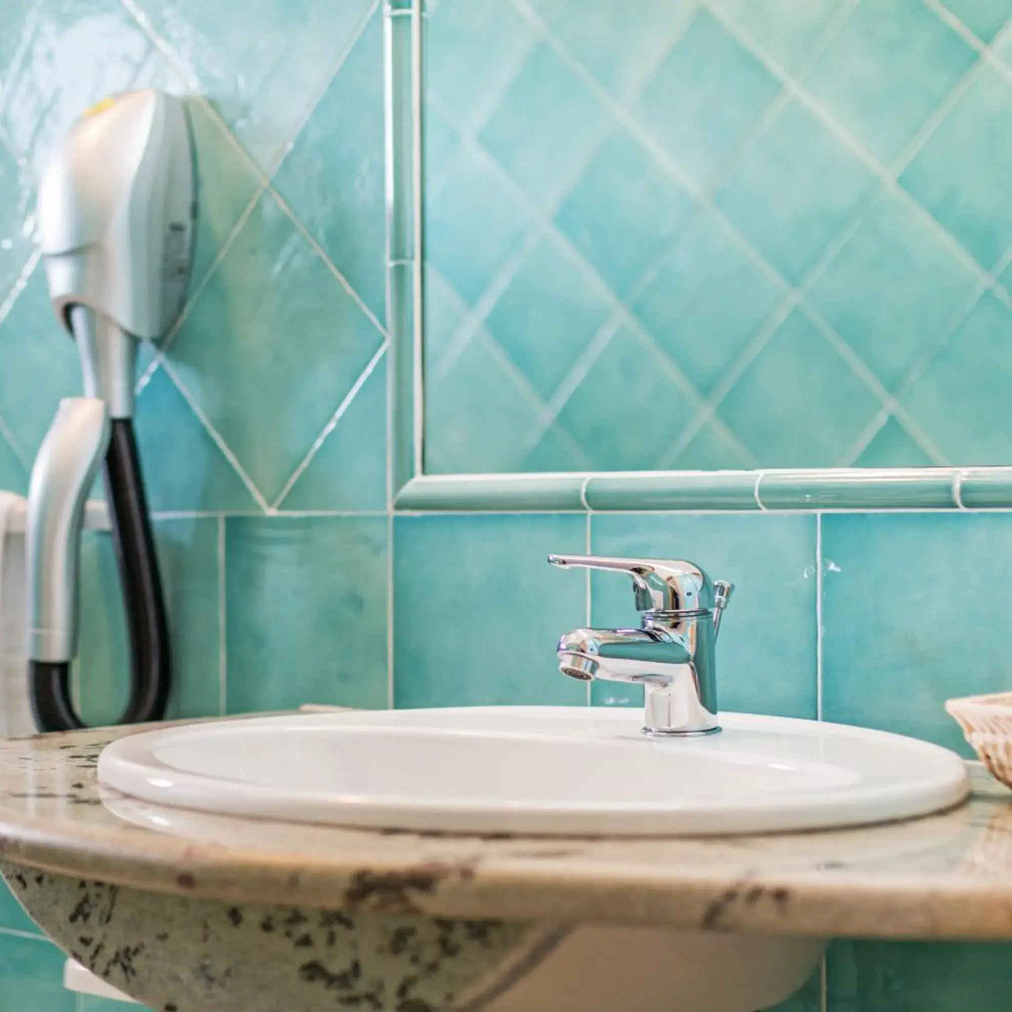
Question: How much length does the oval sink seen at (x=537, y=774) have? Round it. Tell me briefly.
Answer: It comes to about 0.6 metres.

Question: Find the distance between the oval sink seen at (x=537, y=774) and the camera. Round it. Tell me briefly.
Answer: 1.7 metres or so.

